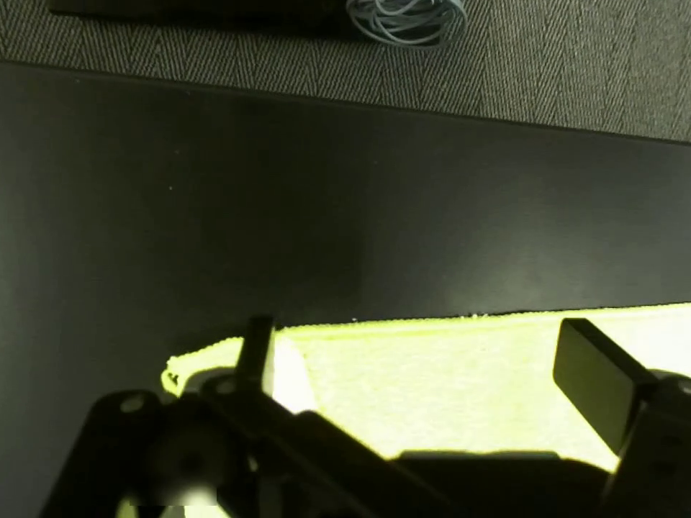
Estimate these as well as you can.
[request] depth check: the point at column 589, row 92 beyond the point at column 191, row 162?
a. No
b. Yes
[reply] b. Yes
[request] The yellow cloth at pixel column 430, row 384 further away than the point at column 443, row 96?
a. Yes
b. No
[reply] b. No
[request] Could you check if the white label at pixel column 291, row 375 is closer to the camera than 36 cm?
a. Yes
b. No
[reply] a. Yes
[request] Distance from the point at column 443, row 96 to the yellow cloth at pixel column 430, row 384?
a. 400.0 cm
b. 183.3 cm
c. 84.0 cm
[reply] c. 84.0 cm
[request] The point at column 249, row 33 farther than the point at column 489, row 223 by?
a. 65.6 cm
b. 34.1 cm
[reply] a. 65.6 cm
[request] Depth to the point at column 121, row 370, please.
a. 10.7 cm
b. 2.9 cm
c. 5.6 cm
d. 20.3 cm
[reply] d. 20.3 cm
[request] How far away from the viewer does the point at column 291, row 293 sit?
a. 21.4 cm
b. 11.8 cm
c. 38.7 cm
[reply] a. 21.4 cm
